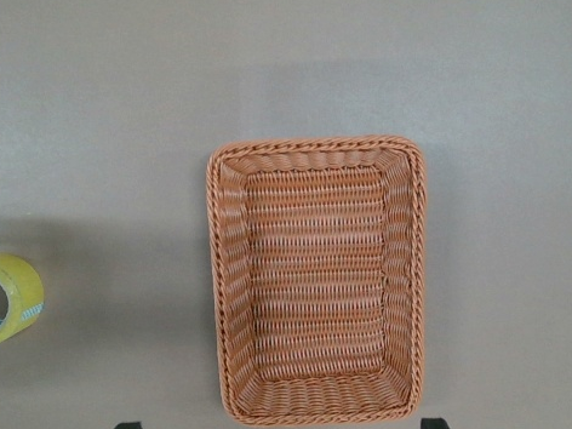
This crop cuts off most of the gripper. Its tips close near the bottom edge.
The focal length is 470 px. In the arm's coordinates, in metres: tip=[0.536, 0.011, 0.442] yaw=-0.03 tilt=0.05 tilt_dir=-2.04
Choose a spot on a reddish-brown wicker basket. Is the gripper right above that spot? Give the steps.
Reddish-brown wicker basket: pixel (318, 278)
Where the gripper would land: (309, 248)
Offset right in the image ~ 0.010 m
Offset up in the image ~ -0.039 m
Image right, in the arm's axes = (cos(yaw), sin(yaw)) = (cos(-0.03), sin(-0.03)) = (1.000, -0.030)
Image up, in the arm's axes = (-sin(yaw), cos(yaw)) = (0.030, 1.000)
Move = offset right * image right + offset up * image up = 0.010 * (1.000, -0.030) + (-0.039) * (0.030, 1.000) = (0.009, -0.039) m
New position = tip + move = (0.536, 0.011) + (0.009, -0.039) = (0.545, -0.028) m
Distance to move = sqrt(0.009**2 + (-0.039)**2) = 0.040 m
Lined up (within 0.02 m)? 0.040 >= 0.02, so no
